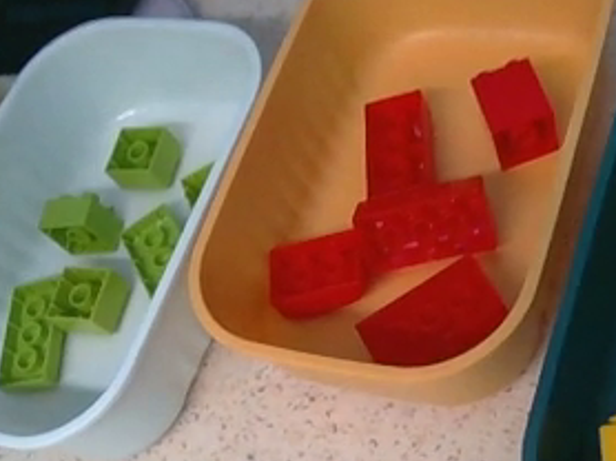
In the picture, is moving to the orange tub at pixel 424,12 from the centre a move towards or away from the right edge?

towards

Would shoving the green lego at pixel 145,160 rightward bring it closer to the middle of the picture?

yes

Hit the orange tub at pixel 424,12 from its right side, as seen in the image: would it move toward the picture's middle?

yes

